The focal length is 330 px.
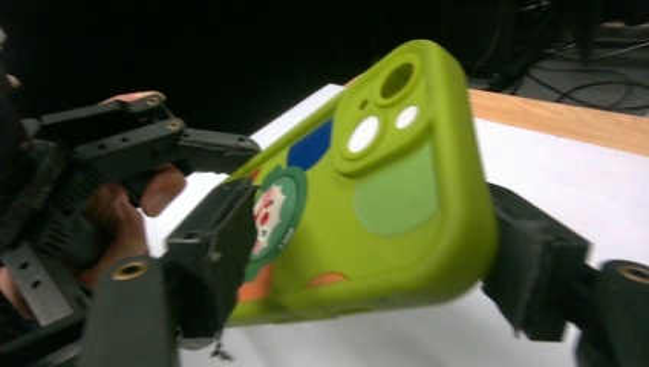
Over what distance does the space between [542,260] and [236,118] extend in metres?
1.192

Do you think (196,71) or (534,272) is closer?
(534,272)

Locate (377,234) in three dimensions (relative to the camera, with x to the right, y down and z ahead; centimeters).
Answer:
(1.0, 1.0, 6.4)

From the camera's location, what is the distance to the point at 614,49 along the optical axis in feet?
5.129

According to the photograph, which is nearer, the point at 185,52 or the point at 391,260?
the point at 391,260

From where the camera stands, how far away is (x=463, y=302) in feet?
0.867

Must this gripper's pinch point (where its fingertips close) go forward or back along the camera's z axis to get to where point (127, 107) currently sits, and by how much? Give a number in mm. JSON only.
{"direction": "forward", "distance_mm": 52}

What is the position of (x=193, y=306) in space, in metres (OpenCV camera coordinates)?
(-0.034, 0.032, 0.086)

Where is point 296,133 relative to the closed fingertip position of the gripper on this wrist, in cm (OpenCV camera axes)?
(-2.0, -2.6, 1.9)

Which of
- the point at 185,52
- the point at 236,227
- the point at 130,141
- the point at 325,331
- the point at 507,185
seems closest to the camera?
the point at 236,227

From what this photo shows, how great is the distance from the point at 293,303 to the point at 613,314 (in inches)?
2.55

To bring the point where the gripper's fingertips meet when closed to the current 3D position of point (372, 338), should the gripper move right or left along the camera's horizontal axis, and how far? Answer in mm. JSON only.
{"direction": "right", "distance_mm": 30}

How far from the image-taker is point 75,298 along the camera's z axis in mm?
100

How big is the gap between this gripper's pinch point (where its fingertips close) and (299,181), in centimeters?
2.3

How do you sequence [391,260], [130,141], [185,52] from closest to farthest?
[391,260] < [130,141] < [185,52]

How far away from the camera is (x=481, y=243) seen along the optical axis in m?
0.050

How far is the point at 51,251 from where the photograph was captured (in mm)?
120

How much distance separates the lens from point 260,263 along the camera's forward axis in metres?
0.093

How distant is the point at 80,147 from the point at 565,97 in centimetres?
174.6

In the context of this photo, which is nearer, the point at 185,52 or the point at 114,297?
the point at 114,297

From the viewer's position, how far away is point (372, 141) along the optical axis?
0.075 m

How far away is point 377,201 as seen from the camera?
0.068 m

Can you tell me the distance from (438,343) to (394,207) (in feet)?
0.747

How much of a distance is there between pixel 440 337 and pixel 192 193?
0.382 metres

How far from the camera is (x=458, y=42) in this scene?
59.01 inches

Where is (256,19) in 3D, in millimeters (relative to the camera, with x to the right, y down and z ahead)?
(-228, -553, 1118)

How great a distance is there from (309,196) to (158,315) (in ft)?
0.144
